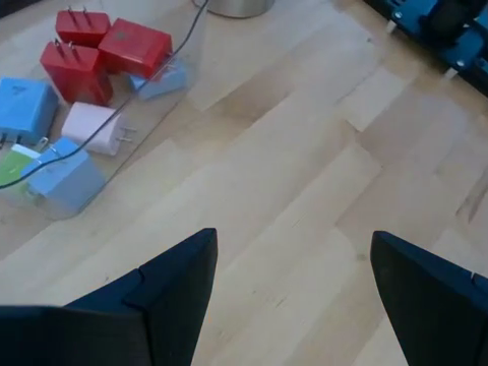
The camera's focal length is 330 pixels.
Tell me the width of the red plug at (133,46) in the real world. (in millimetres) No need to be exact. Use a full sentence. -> The real width of the red plug at (133,46) is roughly 59 mm.
